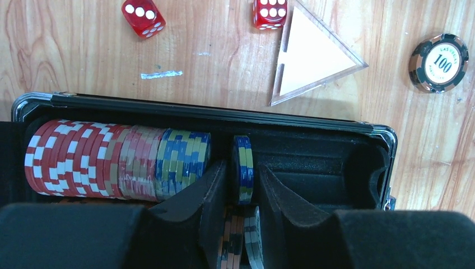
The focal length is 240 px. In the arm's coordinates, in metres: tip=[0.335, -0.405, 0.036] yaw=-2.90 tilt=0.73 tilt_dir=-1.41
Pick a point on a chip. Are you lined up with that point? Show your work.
Chip: at (439, 57)
Going straight down, the gripper lands at: (240, 166)
Gap right in the picture ≈ 0.136 m
Gap up in the picture ≈ 0.072 m
Picture right, in the arm's axes = (cos(yaw), sin(yaw)) = (cos(-2.90), sin(-2.90)) = (-0.971, -0.239)
Picture up, in the arm's axes = (-sin(yaw), cos(yaw)) = (0.239, -0.971)
Move = gap right × picture right + gap up × picture up = 0.136 × (-0.971, -0.239) + 0.072 × (0.239, -0.971) = (-0.115, -0.102) m
Goal = tip + move = (0.335, -0.405) + (-0.115, -0.102) = (0.220, -0.507) m
Length of the move = √((-0.115)² + (-0.102)²) = 0.154 m
Lined up (within 0.02 m)? 0.154 ≥ 0.02, so no
